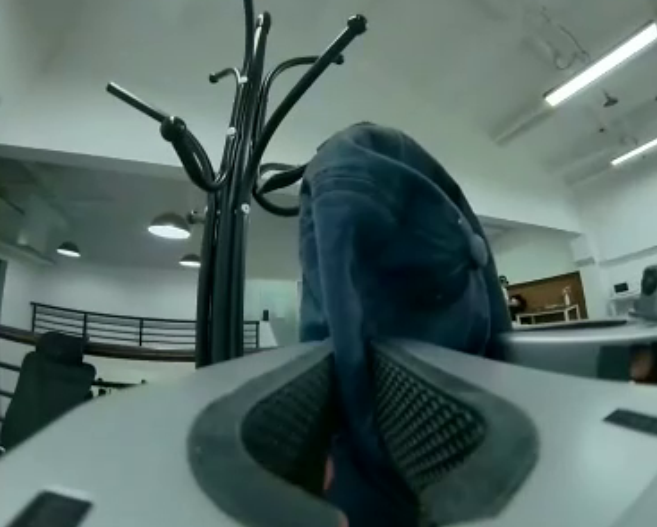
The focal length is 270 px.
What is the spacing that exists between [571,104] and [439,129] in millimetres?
2002

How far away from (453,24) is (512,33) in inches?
26.09

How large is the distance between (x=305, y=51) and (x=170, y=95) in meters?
1.35

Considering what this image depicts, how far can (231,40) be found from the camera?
1874 mm

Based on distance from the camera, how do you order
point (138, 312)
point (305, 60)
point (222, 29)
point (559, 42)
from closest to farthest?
1. point (305, 60)
2. point (559, 42)
3. point (222, 29)
4. point (138, 312)

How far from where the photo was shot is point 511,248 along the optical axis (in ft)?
18.27

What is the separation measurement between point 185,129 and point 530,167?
16.285ft

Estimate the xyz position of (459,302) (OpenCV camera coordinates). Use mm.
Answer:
(62, 20, 122)

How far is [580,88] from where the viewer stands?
4.754 ft

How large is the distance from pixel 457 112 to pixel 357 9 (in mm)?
1838

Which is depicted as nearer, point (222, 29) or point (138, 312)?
point (222, 29)

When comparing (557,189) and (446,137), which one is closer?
(446,137)

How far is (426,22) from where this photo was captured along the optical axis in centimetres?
176.1

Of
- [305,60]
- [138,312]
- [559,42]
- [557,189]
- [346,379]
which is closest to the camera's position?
[346,379]

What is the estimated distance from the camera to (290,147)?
6.657ft

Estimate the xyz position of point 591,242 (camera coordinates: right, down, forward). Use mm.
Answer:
(5233, -137, 4035)

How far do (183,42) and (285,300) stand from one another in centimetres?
588.5

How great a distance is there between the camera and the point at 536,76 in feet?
6.93

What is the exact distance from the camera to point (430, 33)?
1.86m

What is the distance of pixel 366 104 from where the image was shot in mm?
2392

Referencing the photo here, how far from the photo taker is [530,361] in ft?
0.38

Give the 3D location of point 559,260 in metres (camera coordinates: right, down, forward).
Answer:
(4.866, 0.168, 4.655)

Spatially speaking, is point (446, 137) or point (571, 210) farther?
point (571, 210)
